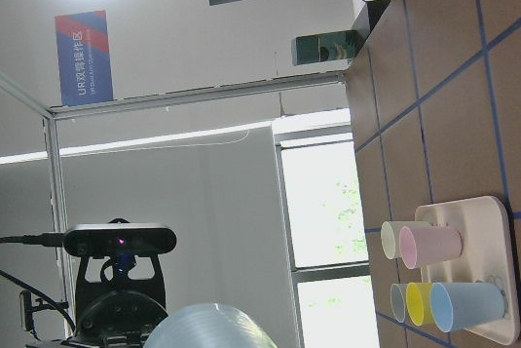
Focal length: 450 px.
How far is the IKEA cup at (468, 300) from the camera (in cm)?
70.6
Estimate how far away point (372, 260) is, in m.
1.297
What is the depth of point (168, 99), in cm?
143.1
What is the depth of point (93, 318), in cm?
32.2
